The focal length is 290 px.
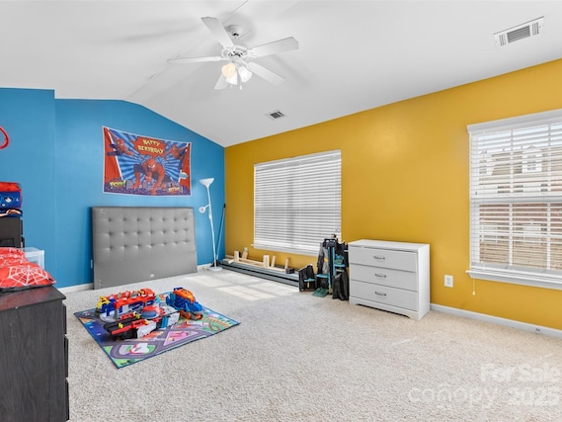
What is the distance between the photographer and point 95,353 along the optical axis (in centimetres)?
221

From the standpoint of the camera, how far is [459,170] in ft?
10.0

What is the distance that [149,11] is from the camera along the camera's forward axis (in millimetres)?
2144

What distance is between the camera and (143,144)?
14.6ft

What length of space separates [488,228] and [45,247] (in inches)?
189

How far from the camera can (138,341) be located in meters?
2.40

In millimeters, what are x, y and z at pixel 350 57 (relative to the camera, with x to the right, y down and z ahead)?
(658, -1472, 2869)

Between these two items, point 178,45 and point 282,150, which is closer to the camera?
point 178,45

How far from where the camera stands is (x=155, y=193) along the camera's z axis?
4.60 meters

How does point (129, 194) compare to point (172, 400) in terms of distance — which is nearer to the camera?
point (172, 400)

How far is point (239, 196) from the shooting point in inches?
211

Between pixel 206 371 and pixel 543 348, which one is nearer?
pixel 206 371

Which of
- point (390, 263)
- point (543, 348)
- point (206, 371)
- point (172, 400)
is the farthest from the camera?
point (390, 263)

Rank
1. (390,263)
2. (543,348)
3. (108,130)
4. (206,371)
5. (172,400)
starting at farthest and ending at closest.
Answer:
(108,130) > (390,263) > (543,348) > (206,371) > (172,400)

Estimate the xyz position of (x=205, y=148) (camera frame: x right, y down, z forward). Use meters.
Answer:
(-1.36, -1.13, 5.26)

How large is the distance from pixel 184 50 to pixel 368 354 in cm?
319

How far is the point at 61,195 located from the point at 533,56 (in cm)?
526

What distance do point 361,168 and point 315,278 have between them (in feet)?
5.15

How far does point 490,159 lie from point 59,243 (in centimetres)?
506

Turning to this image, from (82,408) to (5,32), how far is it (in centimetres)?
261

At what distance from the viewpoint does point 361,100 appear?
11.6 ft

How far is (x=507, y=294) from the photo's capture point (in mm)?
2829

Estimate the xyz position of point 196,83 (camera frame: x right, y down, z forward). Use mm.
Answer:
(-1061, -1585, 3613)
